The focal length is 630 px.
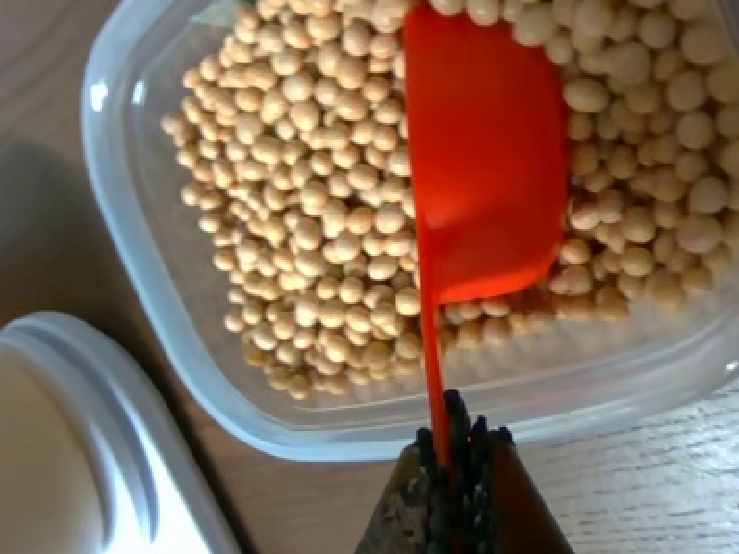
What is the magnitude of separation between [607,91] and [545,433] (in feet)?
0.217

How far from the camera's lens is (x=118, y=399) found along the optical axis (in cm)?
30.8

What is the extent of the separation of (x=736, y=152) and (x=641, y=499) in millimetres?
131

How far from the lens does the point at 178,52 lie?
0.157m

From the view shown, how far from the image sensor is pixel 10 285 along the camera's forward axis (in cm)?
38.7

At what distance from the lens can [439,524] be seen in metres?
0.074

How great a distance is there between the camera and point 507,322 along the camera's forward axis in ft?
0.435

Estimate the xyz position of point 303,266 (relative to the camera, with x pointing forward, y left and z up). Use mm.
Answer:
(162, 16, 3)

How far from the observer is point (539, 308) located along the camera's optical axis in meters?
0.127

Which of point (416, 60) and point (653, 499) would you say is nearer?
point (416, 60)

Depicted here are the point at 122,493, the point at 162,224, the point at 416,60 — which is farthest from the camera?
the point at 122,493

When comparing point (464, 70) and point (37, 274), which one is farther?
point (37, 274)

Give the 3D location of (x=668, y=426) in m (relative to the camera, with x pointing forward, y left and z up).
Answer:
(0.174, -0.087, -0.044)

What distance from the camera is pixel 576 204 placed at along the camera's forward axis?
115 millimetres

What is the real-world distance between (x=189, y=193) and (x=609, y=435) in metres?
0.143

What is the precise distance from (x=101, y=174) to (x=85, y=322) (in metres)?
0.185

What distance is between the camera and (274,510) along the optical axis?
0.303m

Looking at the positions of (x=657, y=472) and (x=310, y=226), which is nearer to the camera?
(x=310, y=226)

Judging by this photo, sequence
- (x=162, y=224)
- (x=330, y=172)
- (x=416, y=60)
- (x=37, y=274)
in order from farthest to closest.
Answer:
(x=37, y=274) > (x=162, y=224) > (x=330, y=172) > (x=416, y=60)

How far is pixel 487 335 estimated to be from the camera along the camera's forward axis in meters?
0.135

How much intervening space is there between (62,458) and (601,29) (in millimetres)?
280

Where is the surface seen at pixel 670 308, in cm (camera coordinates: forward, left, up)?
(10.7, -5.4, -0.6)

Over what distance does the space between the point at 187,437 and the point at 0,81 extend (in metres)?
0.198
